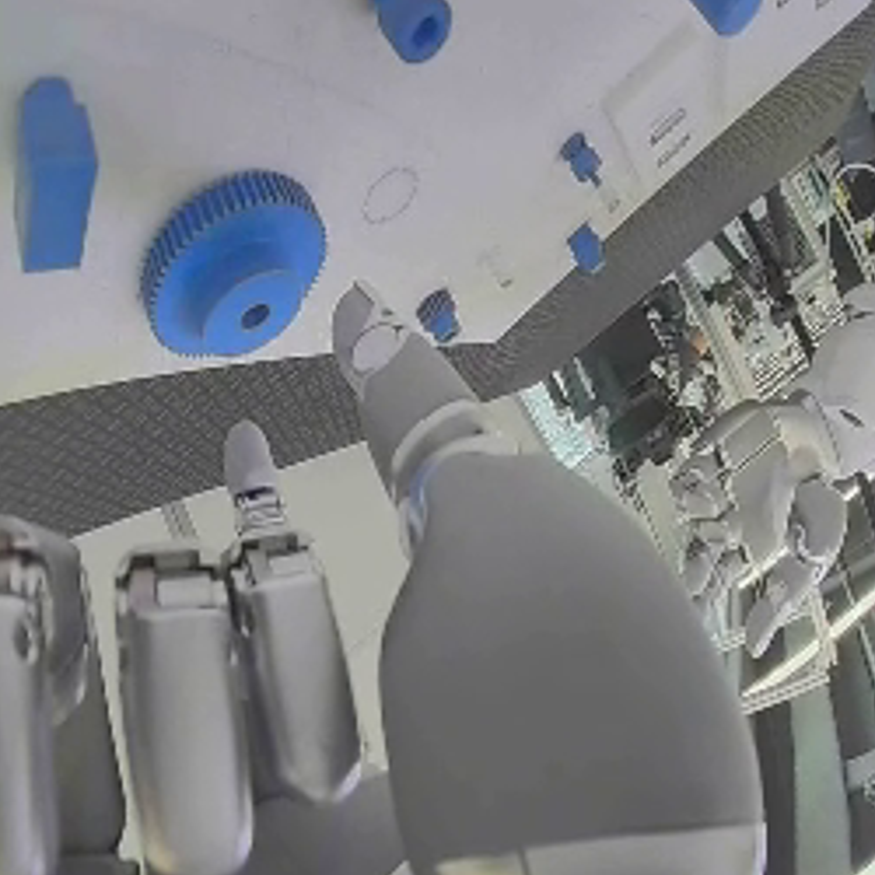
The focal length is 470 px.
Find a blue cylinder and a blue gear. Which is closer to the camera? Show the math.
Blue cylinder: at (411, 12), depth: about 7.3 cm
Blue gear: at (236, 264), depth: about 12.4 cm
Comparison: 7.3 < 12.4
Closer: blue cylinder
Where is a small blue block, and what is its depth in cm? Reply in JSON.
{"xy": [54, 141], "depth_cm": 6.1}
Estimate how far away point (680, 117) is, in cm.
19.5
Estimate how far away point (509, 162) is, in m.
0.18
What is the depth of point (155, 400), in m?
0.19
